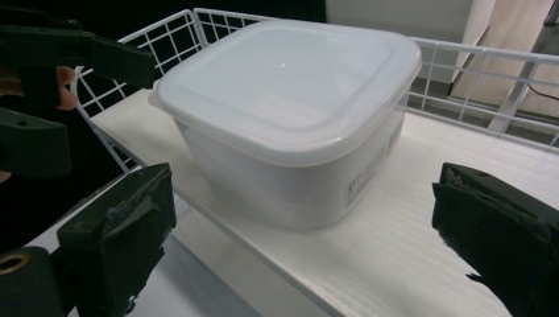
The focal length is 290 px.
Q1. Which is the more faraway one, the small printed label near x=359, y=184 or the point at x=21, y=126? Answer in a sentence.
A1. Seen from the camera, of the small printed label near x=359, y=184 and the point at x=21, y=126 the further one is the small printed label near x=359, y=184.

Q2. I need the actual distance from the point at x=193, y=161 to the small printed label near x=359, y=184, not the on-screen one. A rough figure will do. Answer in a sentence.
A2. The estimated distance from the small printed label near x=359, y=184 to the point at x=193, y=161 is 120 millimeters.

Q3. What's farther from the viewpoint: the point at x=522, y=25 or the point at x=290, y=46? Answer in a sentence.
A3. Of the point at x=522, y=25 and the point at x=290, y=46, the one sitting further away is the point at x=522, y=25.

Q4. Between the point at x=318, y=82 and the point at x=493, y=132, how far is it? A rough figure will do. Answer in a sentence.
A4. The distance of the point at x=493, y=132 from the point at x=318, y=82 is about 127 millimeters.

Q5. how far the point at x=21, y=126 from the point at x=522, y=25
A rough figure will do. Answer in a sentence.
A5. The distance of the point at x=21, y=126 from the point at x=522, y=25 is about 2273 millimeters.

Q6. Estimate, in the real 3D scene, the distance from the point at x=290, y=46 to the point at x=330, y=279. A rough figure will do. Answer in a sentence.
A6. The point at x=330, y=279 lies at a distance from the point at x=290, y=46 of about 132 millimeters.

